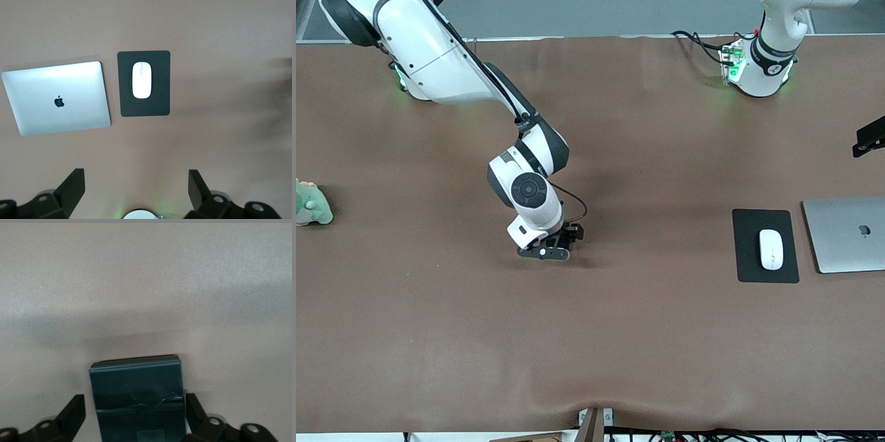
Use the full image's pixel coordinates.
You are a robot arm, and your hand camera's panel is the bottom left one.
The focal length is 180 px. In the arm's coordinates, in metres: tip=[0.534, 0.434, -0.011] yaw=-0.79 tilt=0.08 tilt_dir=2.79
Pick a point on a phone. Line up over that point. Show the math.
Phone: at (137, 398)
Spot straight below the gripper: (135, 397)
Gap right in the picture ≈ 0.005 m
Gap up in the picture ≈ 0.013 m
Picture right, in the arm's axes = (cos(yaw), sin(yaw)) = (cos(-0.79), sin(-0.79)) = (0.704, -0.710)
Picture up, in the arm's axes = (-sin(yaw), cos(yaw)) = (0.710, 0.704)
Move = gap right × picture right + gap up × picture up = 0.005 × (0.704, -0.710) + 0.013 × (0.710, 0.704) = (0.013, 0.006) m
Target = tip + move = (0.534, 0.434) + (0.013, 0.006) = (0.547, 0.440) m
Distance to move = √(0.013² + 0.006²) = 0.014 m
Lined up already (within 0.02 m)? 0.014 < 0.02, so yes
